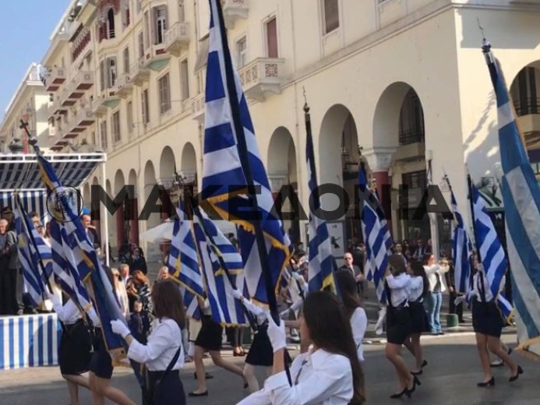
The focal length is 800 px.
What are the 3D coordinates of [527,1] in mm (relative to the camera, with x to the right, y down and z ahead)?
(6489, -5066, 20244)

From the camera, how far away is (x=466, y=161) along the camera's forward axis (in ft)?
64.6

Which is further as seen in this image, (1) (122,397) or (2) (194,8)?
(2) (194,8)

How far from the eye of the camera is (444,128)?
66.9 feet

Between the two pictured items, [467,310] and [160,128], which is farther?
[160,128]

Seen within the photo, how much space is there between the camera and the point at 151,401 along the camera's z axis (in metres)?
6.19

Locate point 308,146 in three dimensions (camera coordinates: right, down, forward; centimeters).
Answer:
(38, -55, 788)

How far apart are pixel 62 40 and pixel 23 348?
4947 centimetres

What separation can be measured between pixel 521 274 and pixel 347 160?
2430cm

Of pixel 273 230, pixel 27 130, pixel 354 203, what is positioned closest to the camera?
pixel 273 230

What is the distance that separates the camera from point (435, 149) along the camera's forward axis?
20800 mm

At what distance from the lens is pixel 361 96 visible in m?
23.0

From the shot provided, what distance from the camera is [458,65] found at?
19619mm

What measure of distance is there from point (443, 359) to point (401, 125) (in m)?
17.0

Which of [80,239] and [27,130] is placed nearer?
[80,239]

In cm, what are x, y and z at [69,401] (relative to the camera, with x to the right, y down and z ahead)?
(-259, 257, 1022)

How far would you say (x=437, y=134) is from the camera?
2071 centimetres

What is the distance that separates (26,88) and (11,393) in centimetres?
6614

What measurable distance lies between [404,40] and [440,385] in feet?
42.3

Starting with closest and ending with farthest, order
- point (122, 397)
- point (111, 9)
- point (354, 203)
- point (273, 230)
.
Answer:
point (273, 230)
point (122, 397)
point (354, 203)
point (111, 9)

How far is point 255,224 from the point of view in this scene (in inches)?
209

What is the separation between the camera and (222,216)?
5587mm

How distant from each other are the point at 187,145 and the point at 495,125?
17.9 metres
